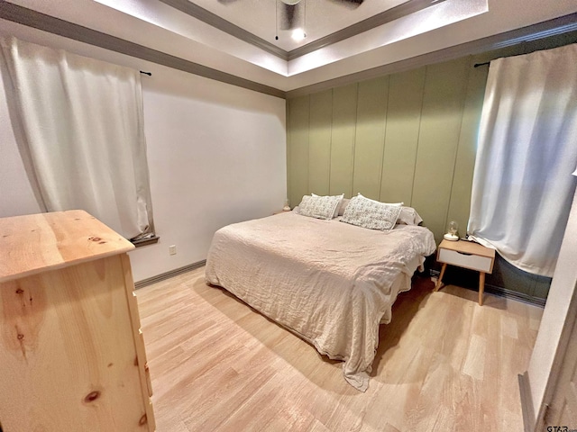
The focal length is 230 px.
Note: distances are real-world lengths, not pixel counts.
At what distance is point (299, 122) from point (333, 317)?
303 cm

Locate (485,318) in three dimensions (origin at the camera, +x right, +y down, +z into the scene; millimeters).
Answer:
(1713, 890, 2033)

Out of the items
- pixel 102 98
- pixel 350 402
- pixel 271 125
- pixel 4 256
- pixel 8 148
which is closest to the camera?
pixel 4 256

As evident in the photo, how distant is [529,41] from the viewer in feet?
6.50

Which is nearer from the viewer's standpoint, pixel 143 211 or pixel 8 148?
pixel 8 148

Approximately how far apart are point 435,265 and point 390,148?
1.51m

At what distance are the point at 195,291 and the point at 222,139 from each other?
6.18 feet

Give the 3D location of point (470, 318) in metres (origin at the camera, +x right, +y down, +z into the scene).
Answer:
(1.58, 0.89, 2.04)

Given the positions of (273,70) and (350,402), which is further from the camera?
(273,70)

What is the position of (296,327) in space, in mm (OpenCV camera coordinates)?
(60, 873, 1833)

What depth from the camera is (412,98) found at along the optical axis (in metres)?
2.64

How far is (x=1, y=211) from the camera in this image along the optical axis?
1.73 metres

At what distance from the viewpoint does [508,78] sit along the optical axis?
2.03 metres

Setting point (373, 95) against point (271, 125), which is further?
point (271, 125)

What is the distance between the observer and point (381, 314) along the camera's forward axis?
1558 millimetres

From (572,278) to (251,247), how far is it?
1902 mm

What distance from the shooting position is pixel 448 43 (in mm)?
2188

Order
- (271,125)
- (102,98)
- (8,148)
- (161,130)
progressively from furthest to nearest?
(271,125), (161,130), (102,98), (8,148)

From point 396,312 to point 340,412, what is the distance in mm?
1125

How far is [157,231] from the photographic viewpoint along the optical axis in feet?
8.55

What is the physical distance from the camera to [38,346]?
65 centimetres

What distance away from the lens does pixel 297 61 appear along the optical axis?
2924mm

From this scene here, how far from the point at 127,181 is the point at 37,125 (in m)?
0.70
